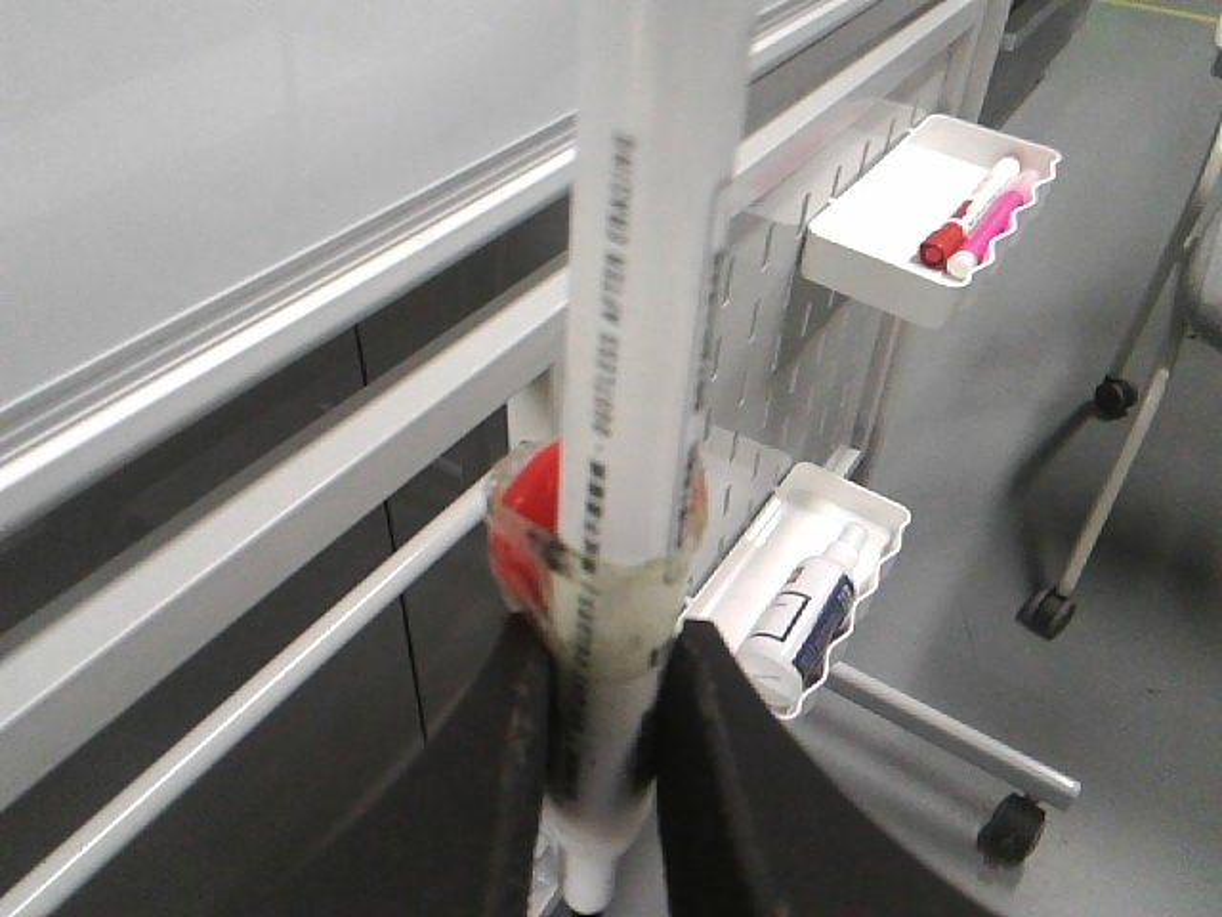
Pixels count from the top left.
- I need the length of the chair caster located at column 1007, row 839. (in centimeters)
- 7.5 cm.
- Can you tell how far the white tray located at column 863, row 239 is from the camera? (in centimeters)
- 50.5 cm.
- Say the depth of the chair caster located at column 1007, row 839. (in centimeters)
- 92.4 cm.
